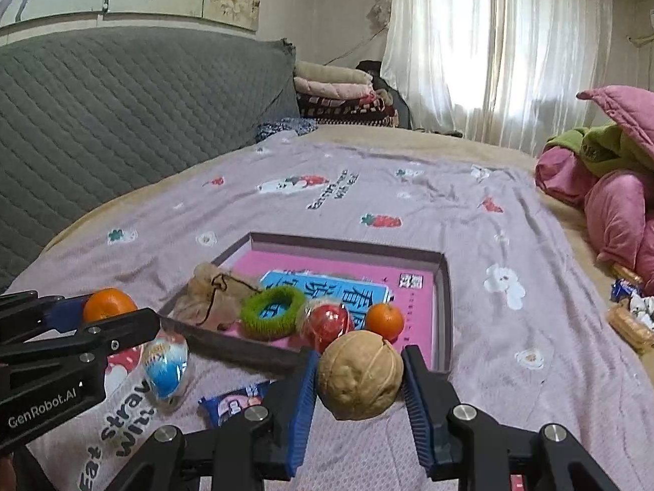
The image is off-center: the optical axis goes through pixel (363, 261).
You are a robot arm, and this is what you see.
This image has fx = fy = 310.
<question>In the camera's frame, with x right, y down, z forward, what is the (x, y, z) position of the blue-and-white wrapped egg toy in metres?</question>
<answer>(-0.169, 0.081, 0.219)</answer>
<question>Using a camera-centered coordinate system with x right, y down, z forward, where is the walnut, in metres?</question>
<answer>(0.000, 0.034, 0.100)</answer>
